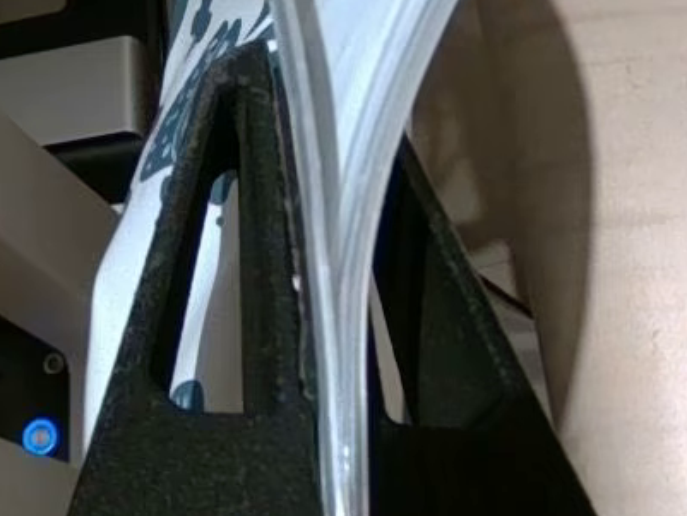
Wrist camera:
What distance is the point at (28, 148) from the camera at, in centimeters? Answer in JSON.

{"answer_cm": 35.8}

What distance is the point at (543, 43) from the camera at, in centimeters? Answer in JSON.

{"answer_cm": 36.7}

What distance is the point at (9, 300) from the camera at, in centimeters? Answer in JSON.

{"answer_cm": 38.7}

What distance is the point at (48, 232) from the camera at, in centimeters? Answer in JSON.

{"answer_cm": 36.9}

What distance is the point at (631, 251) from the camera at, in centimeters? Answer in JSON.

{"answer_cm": 34.0}

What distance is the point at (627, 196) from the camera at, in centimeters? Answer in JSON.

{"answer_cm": 34.5}

